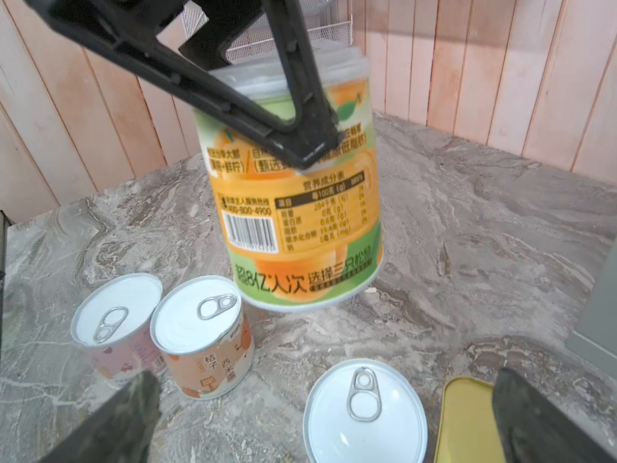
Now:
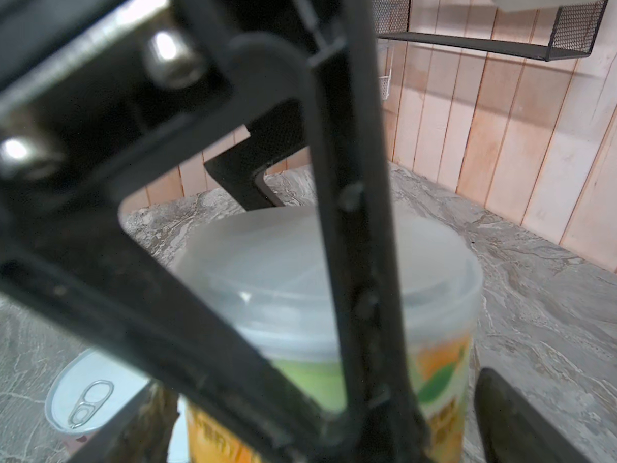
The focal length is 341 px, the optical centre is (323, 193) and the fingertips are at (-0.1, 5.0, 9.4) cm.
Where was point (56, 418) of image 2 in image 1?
[82, 339]
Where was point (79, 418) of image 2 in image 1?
[102, 336]
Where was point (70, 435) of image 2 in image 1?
[97, 348]
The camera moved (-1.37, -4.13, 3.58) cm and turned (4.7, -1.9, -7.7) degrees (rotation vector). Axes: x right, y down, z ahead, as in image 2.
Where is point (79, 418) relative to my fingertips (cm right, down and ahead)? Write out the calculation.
Match in image 1: (102, 336)
Lens distortion: small
Corrected for the turn = (102, 336) rotated by (-4.7, 1.9, 7.7) degrees = (91, 335)
Disparity in y = 335 - 418 = -83 px
Pixels from centre = 335 - 193 = 142 px
Depth = (focal length · move down - pixels from centre · move ahead) / disparity = (341 · (-4.13) - 142 · 3.58) / (-83) = (-1408.33 - 508.36) / (-83) = -1916.69 / (-83) = 23.1 cm
Right of the camera ≈ -16.5 cm
Down from the camera ≈ 14.4 cm
From the fingertips = (right, down, depth) - fingertips = (-16.5, 14.4, 23.1) - (-0.1, 5.0, 9.4) = (-16.4, 9.4, 13.7) cm
Between the fingers? no
